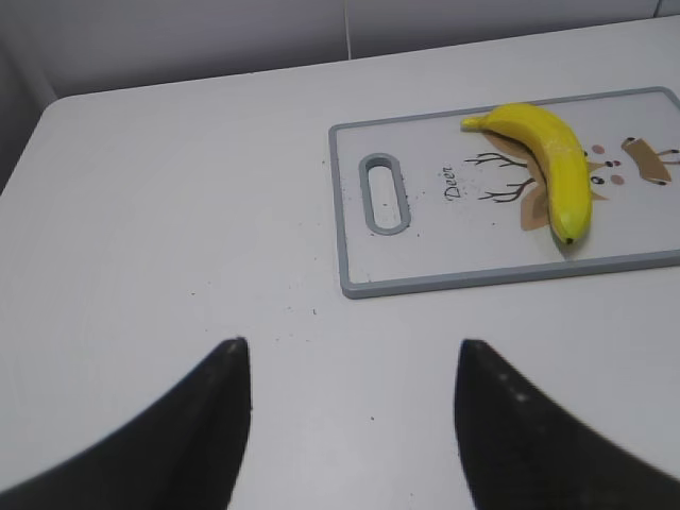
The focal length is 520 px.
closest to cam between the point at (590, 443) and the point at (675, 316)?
point at (590, 443)
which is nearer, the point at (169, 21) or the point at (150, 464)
point at (150, 464)
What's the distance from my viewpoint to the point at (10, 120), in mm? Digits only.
683
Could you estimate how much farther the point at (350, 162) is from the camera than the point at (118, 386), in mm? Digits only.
139
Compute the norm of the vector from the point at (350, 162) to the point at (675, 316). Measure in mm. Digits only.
306
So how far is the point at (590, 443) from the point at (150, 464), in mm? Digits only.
62
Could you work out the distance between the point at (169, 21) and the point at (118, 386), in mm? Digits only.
465
